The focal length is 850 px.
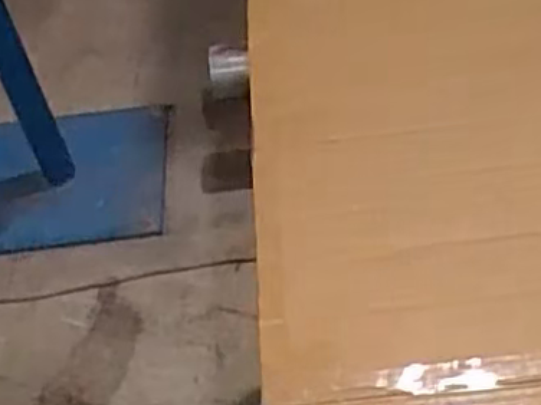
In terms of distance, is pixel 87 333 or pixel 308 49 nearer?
pixel 308 49

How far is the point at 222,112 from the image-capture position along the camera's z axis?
1829 millimetres

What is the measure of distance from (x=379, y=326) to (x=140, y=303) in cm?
99.8

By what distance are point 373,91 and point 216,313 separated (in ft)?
2.694

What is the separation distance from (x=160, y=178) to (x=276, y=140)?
3.555 ft

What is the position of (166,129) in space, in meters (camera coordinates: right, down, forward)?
(-0.234, -0.165, 1.940)

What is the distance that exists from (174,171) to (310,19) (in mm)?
988

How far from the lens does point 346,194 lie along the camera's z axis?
76.0 centimetres

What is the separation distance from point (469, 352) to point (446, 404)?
4.9cm

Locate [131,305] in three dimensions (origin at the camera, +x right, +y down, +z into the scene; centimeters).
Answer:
(-25.6, 19.0, 160.9)

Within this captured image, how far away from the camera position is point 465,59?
81.2 cm

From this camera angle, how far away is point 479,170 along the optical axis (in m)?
0.761

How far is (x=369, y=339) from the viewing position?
66.5cm

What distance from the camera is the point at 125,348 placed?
1572 mm

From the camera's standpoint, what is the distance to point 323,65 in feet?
2.780

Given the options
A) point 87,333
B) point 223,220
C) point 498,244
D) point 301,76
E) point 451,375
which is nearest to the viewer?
point 451,375

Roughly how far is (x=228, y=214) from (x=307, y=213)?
102.6 cm

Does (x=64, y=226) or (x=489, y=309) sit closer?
(x=489, y=309)

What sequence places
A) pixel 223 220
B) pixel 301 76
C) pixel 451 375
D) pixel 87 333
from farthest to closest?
1. pixel 223 220
2. pixel 87 333
3. pixel 301 76
4. pixel 451 375

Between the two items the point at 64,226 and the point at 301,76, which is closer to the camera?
the point at 301,76

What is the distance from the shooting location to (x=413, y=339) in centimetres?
66.3

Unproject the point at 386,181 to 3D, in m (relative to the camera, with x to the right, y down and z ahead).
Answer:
(0.104, -0.019, 0.761)

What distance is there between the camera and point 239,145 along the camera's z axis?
1.827 meters
